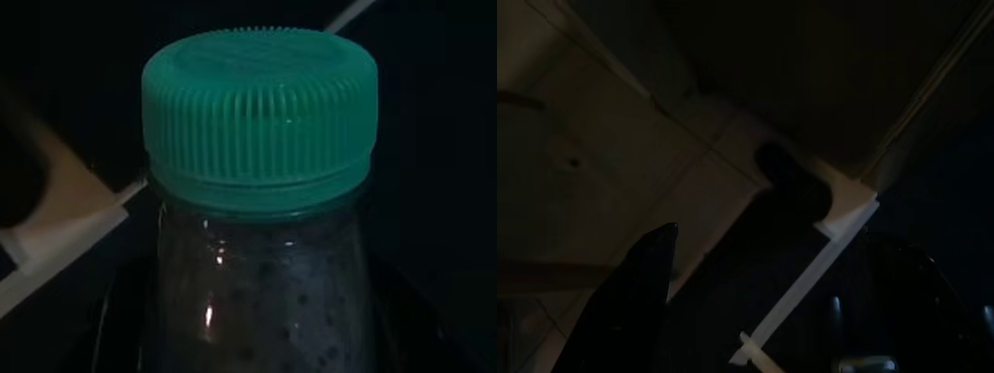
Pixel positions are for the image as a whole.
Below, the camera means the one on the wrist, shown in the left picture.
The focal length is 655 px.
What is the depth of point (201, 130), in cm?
7.0
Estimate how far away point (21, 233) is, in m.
0.687
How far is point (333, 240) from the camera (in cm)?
7.5
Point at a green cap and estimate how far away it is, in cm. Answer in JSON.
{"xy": [261, 118], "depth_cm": 6.8}
